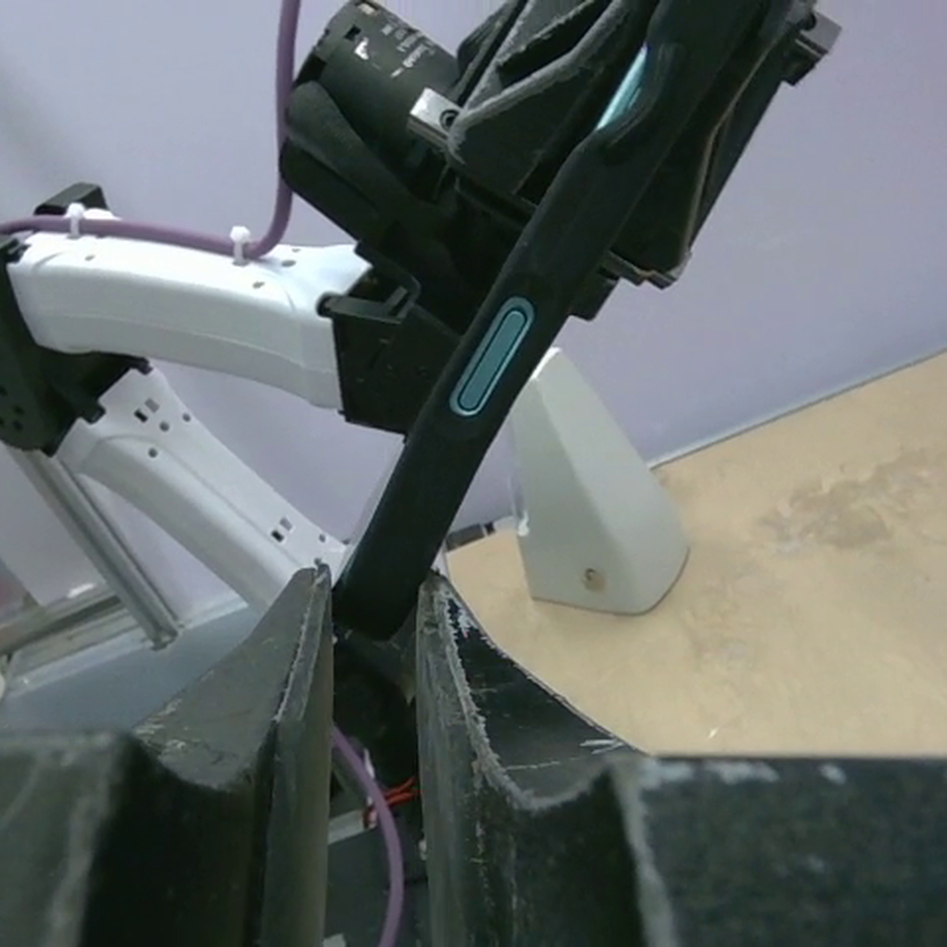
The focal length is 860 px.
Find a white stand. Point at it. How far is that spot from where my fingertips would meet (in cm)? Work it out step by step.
Where the fingertips would meet: pixel (373, 637), depth ~ 14.8 cm
White stand: pixel (604, 543), depth ~ 61.2 cm
Forward = object depth - fingertip depth = 61.2 - 14.8 = 46.4 cm
Right of the fingertips ~ 15.9 cm
Down from the fingertips ~ 1.5 cm
Total distance = sqrt(forward**2 + right**2 + down**2) = sqrt(46.4**2 + 15.9**2 + 1.5**2) = 49.1 cm
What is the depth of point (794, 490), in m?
0.673
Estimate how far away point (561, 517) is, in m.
0.621
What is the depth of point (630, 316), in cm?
76.6
